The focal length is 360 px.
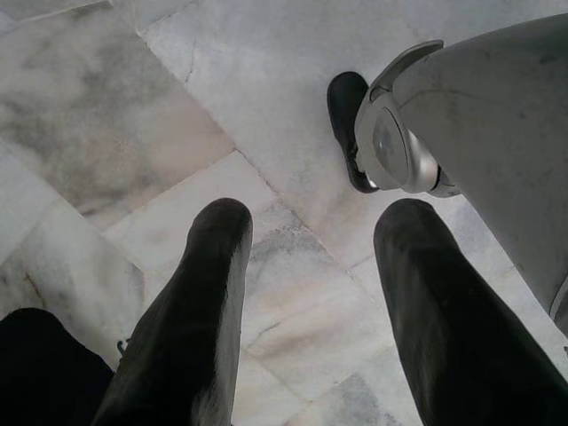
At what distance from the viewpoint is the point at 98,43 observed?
550mm

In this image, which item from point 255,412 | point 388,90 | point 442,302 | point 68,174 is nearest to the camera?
point 442,302

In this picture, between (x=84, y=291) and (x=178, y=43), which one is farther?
(x=84, y=291)

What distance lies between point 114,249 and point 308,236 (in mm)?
364

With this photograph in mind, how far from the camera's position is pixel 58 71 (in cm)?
56.7

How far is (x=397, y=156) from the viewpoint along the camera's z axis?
24.3 cm

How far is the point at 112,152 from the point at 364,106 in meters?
0.475

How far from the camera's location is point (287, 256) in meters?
0.649

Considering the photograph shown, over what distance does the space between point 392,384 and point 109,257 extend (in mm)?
616

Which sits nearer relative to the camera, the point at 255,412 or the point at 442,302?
the point at 442,302

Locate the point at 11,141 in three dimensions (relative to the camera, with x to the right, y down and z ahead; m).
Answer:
(-0.475, -0.128, 0.611)

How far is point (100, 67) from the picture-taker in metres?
0.561

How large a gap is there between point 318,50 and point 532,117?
47.3 cm

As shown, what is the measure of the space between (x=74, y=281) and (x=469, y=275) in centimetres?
78.3

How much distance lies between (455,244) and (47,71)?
68.6 cm

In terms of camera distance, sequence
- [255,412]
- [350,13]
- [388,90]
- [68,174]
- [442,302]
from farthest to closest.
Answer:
[255,412] > [68,174] > [350,13] > [388,90] > [442,302]

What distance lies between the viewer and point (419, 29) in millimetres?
519

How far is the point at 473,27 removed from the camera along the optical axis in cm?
51.3

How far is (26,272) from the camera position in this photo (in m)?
0.698

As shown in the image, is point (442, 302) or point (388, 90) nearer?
point (442, 302)

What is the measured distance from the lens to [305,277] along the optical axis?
0.660 meters

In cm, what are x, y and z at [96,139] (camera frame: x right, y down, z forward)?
(-32.1, -12.8, 60.0)

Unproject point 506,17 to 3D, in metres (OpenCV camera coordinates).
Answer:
(0.313, -0.283, 0.507)
